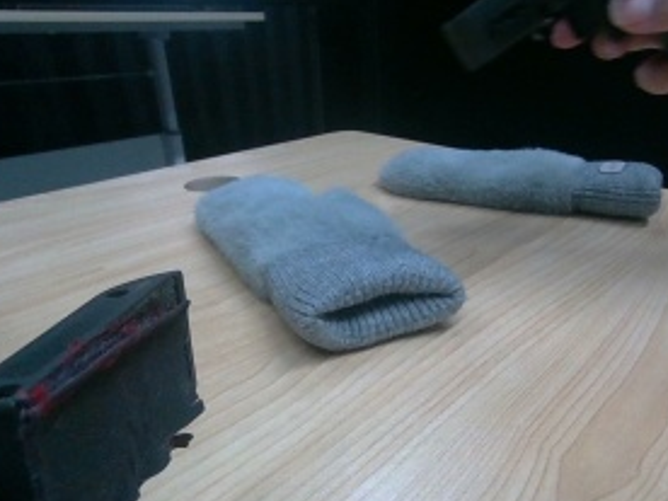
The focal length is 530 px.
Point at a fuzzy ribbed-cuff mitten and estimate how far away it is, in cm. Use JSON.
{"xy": [521, 180], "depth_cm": 39.8}
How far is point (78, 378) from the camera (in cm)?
6.2
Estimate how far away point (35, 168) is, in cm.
145.8
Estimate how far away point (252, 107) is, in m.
1.991
